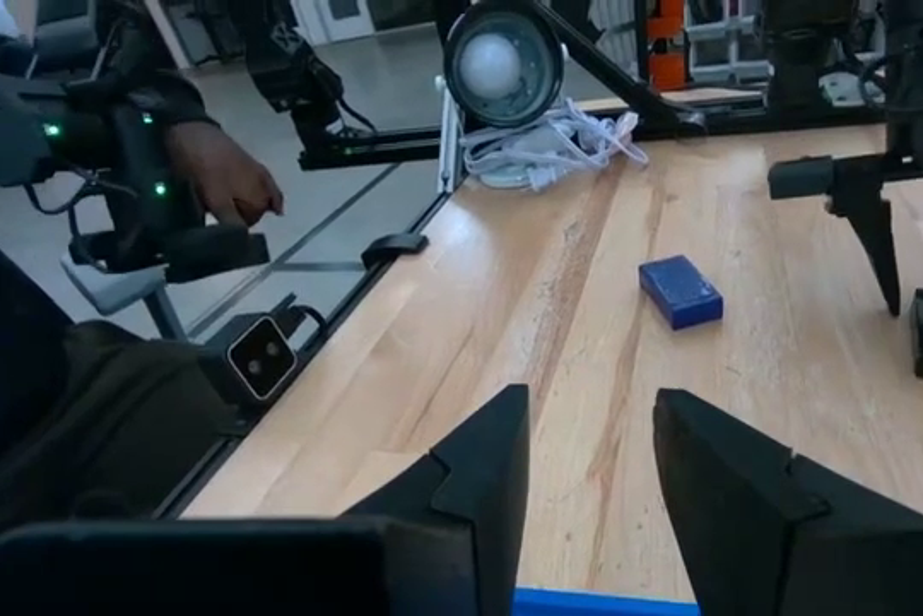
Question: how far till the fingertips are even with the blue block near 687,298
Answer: About 23.6 centimetres, forward only.

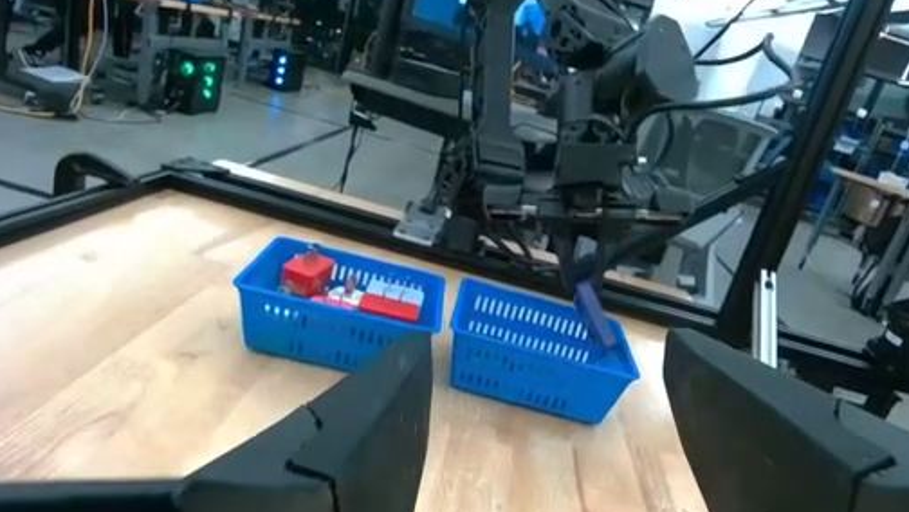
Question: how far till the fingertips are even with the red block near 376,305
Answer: About 30.1 centimetres, forward only.

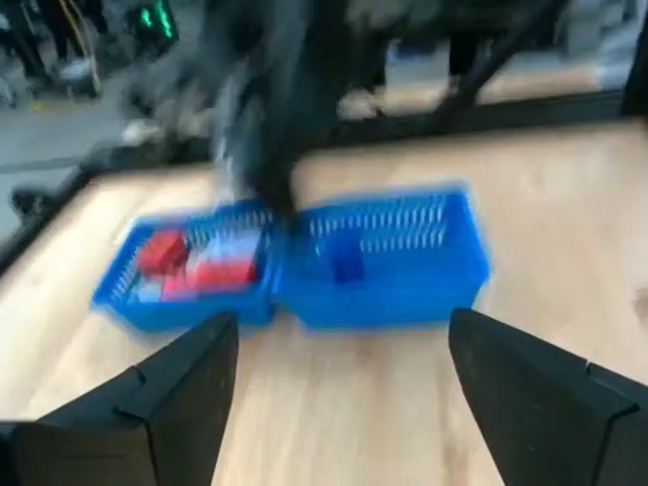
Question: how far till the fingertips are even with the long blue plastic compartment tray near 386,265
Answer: About 26.6 centimetres, forward only.

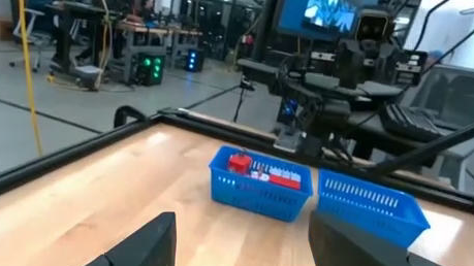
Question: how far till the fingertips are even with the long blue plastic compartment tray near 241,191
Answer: About 34.9 centimetres, forward only.

